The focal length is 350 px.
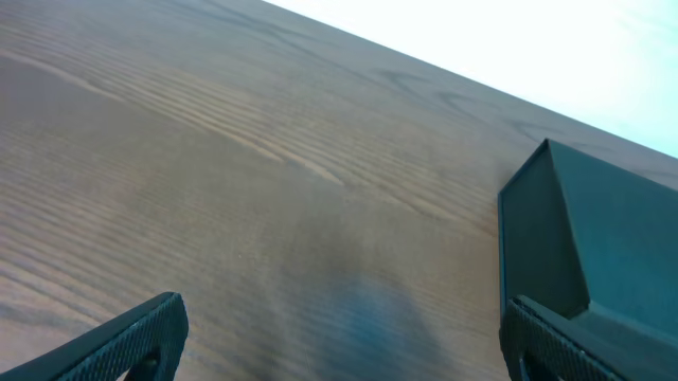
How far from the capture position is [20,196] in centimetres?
23.3

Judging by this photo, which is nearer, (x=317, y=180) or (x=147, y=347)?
(x=147, y=347)

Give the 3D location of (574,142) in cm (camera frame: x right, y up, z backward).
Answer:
(35.4, 7.4, -51.9)

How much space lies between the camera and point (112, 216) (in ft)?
0.792

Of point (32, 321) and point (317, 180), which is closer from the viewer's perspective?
point (32, 321)

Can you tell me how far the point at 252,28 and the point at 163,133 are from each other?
10.37 inches

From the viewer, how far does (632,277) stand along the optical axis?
0.212m

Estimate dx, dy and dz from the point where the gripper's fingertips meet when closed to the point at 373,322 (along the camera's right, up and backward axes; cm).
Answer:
(2.3, -5.8, -14.5)

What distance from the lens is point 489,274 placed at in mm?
298

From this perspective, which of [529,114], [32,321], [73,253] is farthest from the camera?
[529,114]

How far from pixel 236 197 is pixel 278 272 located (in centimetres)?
7.5

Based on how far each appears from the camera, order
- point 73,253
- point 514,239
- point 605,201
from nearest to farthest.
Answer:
point 73,253 < point 605,201 < point 514,239

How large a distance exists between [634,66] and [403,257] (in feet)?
1.761

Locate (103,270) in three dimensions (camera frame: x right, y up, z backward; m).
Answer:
(-0.151, -0.050, -0.215)

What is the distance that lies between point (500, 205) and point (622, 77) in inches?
15.23

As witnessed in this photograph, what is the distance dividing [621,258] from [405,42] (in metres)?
0.470

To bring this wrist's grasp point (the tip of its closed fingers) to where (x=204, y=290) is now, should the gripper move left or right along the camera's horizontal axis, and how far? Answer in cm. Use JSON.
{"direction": "left", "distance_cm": 8.8}

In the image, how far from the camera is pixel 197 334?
0.672 ft

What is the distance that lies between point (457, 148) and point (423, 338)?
0.250 metres

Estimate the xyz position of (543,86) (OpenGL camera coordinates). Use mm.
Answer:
(341, 176, -575)

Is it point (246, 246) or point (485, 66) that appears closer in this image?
point (246, 246)

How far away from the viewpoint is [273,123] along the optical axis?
1.173 ft

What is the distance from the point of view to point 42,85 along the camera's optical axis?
30.7cm

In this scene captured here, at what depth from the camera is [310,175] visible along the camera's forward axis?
1.055ft

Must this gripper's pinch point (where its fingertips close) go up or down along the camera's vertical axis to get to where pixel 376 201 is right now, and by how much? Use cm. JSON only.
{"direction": "up", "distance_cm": 2.4}

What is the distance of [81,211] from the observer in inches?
9.37

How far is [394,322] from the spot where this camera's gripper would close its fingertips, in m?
0.166
